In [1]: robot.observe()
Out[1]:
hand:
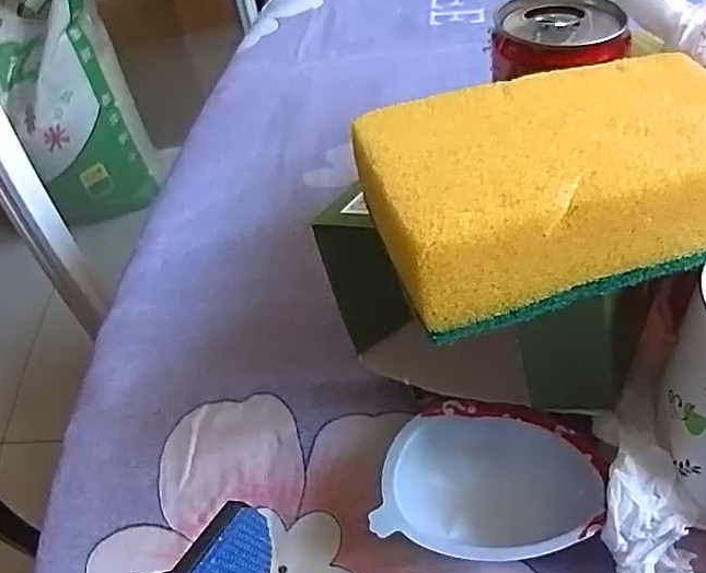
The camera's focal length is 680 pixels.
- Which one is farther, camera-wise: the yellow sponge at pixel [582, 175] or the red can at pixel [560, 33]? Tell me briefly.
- It's the red can.
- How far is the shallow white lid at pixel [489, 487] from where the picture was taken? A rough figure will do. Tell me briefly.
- About 0.20 meters from the camera.
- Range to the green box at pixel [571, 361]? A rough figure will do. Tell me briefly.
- I'd estimate 0.18 meters.
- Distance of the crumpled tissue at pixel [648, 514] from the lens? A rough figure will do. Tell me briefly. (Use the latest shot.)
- I'd say 0.17 meters.
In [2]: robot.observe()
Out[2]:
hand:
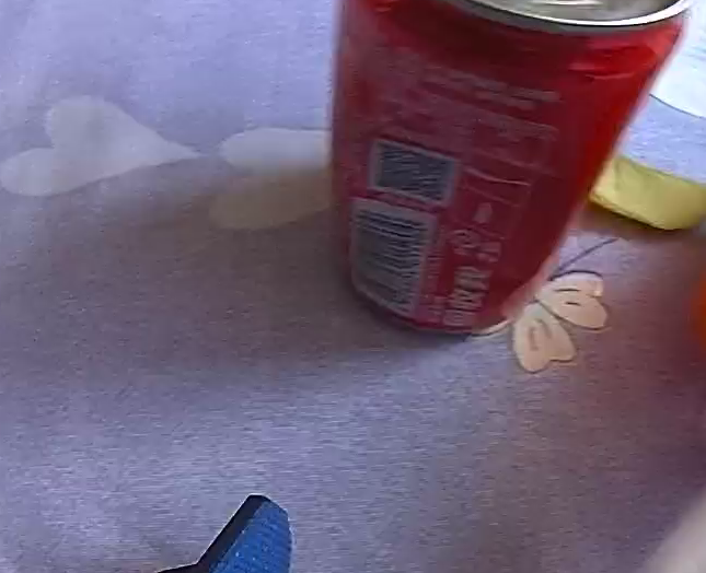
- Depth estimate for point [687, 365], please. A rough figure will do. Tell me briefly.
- 0.15 meters or so.
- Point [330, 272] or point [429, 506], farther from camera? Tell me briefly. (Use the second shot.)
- I'd go with point [330, 272].
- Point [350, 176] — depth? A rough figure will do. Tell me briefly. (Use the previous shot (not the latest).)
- About 0.34 meters from the camera.
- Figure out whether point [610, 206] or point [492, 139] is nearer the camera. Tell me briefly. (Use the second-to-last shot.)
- Point [610, 206] is nearer.
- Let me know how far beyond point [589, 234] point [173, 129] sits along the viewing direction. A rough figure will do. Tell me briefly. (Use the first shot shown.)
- Close to 1.12 meters.
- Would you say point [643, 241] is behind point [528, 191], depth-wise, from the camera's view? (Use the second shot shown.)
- yes
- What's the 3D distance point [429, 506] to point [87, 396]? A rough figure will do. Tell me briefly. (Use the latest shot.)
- Straight line: 0.08 meters.
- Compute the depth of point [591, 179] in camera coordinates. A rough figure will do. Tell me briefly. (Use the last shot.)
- I'd estimate 0.11 meters.
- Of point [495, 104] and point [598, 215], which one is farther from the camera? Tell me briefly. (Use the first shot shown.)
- Point [495, 104] is deeper.
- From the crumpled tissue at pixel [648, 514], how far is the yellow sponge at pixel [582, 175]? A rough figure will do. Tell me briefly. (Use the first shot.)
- Close to 0.10 meters.
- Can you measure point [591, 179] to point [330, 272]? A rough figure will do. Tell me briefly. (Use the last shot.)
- Somewhere around 0.07 meters.
